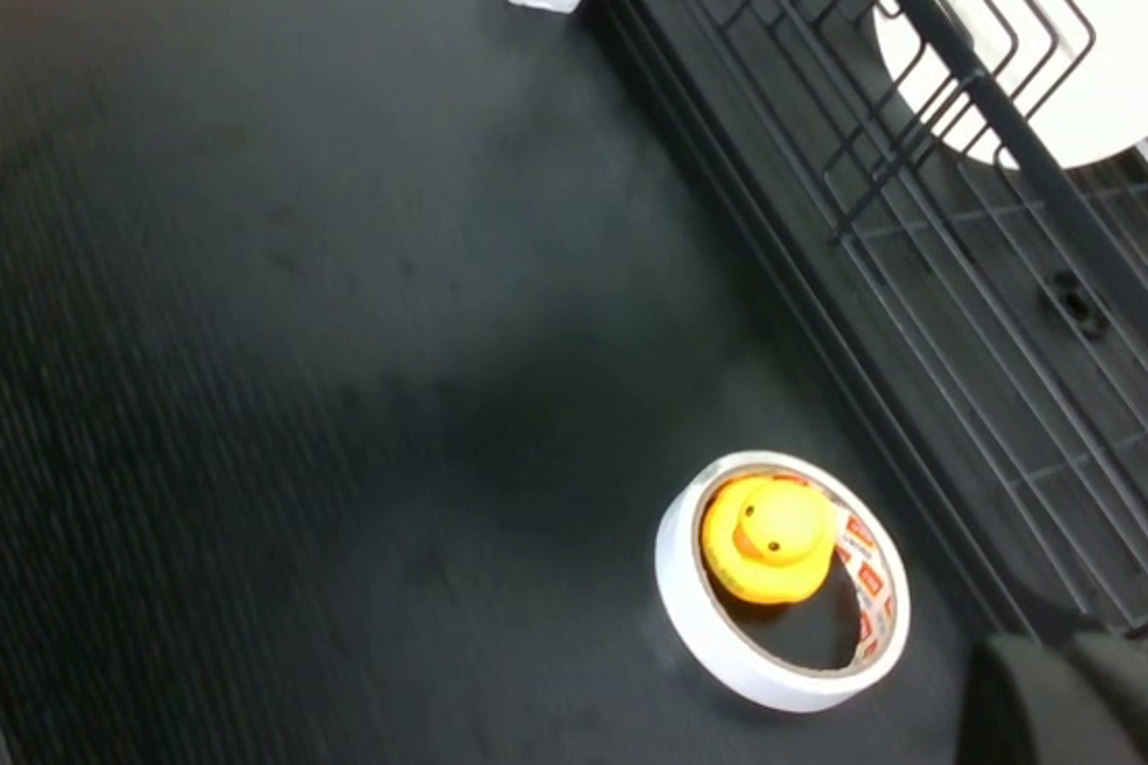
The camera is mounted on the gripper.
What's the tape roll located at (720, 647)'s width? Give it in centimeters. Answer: 9.2 cm.
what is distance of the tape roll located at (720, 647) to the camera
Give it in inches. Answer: 16.9 in.
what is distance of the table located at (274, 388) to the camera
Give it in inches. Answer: 16.6 in.
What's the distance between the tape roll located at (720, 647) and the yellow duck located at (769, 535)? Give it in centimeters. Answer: 4.2 cm.
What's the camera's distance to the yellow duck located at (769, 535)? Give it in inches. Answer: 17.1 in.
